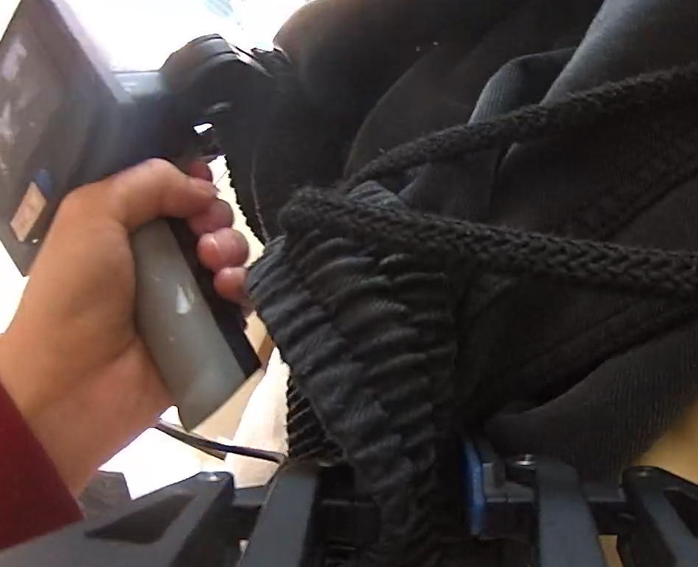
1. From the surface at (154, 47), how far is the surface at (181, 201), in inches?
60.3 inches
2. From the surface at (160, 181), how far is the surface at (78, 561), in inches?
7.5 inches
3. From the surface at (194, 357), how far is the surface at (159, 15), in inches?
64.8 inches
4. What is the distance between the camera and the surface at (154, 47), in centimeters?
149.5 centimeters
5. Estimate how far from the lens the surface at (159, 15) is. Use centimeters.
150.8 centimeters
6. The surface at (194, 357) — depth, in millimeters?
227 millimeters
